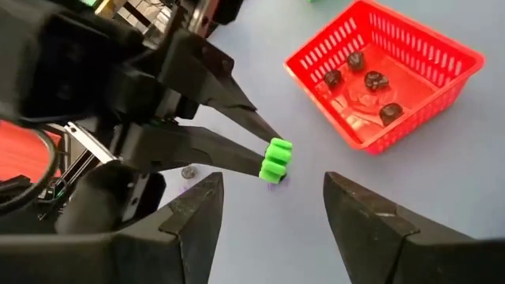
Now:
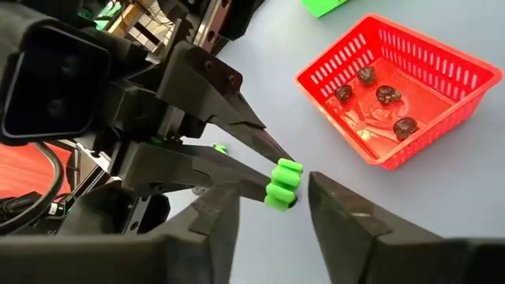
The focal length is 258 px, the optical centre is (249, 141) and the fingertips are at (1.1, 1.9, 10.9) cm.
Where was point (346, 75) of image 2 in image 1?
[336, 60]
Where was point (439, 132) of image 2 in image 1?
[423, 117]
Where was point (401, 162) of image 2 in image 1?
[385, 146]
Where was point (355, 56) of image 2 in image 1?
[345, 41]
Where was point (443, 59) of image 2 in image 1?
[430, 45]
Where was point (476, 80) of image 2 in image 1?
[460, 66]
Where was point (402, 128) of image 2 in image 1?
[387, 114]
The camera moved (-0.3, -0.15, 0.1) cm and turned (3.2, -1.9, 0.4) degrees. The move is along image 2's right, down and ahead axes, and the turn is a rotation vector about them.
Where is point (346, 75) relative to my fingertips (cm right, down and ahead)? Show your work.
In image 1: (336, 60)
Lens distortion: small
With the camera's turn undone = (336, 60) rotated by (-3.2, 1.9, -0.4) degrees = (344, 74)
Shift in x = 344 - 346 = -2 px, too small to triangulate
Depth by eye ~ 32.1 cm
Right of the camera ~ 12.2 cm
Down from the camera ~ -8.4 cm
From the fingertips = (right, down, depth) - fingertips = (12.2, -8.4, 32.1) - (1.1, 1.9, 10.9) = (11.1, -10.3, 21.2) cm
Between the fingers? no
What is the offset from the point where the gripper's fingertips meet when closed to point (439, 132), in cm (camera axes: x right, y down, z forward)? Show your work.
In image 1: (423, 117)
Lens distortion: small
With the camera's turn undone = (423, 117) rotated by (-3.2, 1.9, -0.4) degrees = (435, 130)
Shift in x = 435 - 439 = -4 px, too small to triangulate
Depth by eye ~ 22.4 cm
Right of the camera ~ 16.8 cm
Down from the camera ~ -0.9 cm
From the fingertips = (right, down, depth) - fingertips = (16.8, -0.9, 22.4) - (1.1, 1.9, 10.9) = (15.7, -2.8, 11.5) cm
Between the fingers? no
